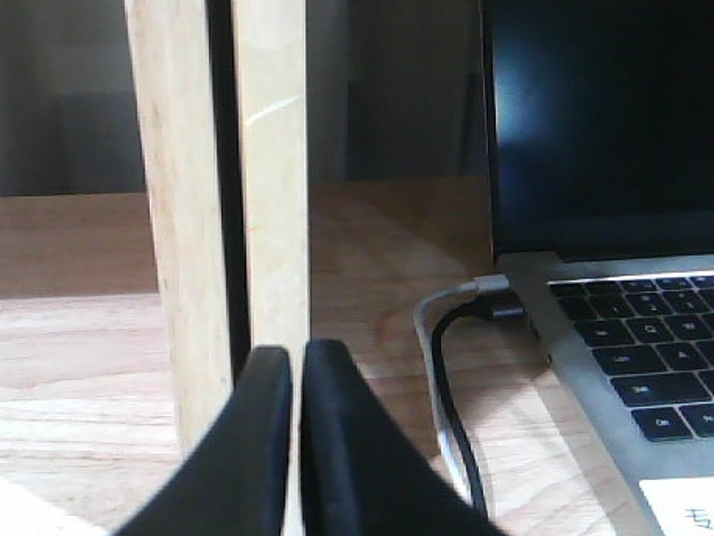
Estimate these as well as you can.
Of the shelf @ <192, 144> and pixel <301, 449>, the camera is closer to pixel <301, 449>.
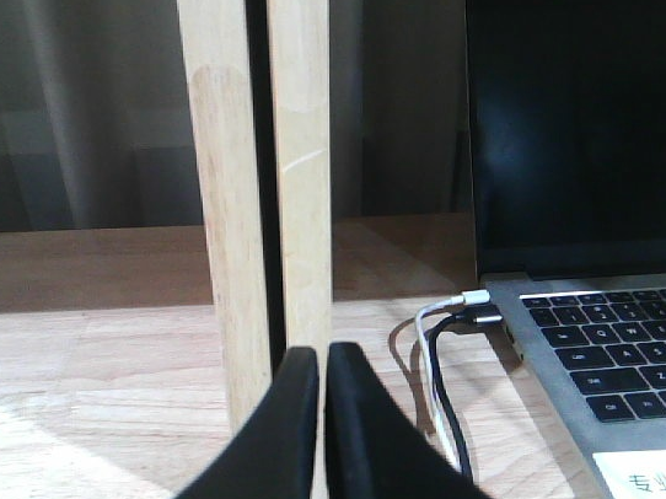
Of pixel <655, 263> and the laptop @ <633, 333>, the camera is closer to the laptop @ <633, 333>.
